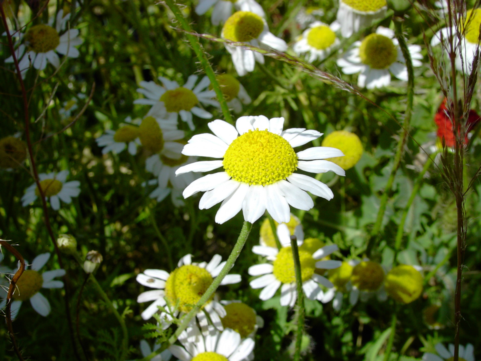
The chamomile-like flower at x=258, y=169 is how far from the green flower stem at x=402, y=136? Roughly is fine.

4 centimeters.

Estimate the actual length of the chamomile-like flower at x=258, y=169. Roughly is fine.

3 centimeters.

